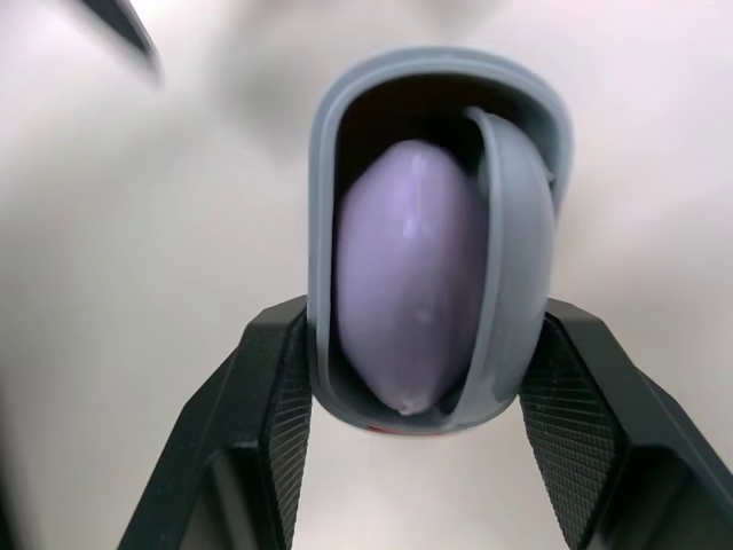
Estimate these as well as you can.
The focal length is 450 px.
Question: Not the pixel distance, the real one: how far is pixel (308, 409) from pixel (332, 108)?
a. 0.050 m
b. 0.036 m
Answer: a.

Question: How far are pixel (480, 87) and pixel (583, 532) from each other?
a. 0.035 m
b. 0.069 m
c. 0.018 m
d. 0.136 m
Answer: b.

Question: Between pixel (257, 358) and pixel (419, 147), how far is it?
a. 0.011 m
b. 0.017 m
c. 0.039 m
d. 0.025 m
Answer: c.

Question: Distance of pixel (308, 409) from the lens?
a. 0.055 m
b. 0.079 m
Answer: b.

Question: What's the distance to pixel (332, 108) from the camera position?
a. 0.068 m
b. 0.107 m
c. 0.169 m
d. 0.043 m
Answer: a.

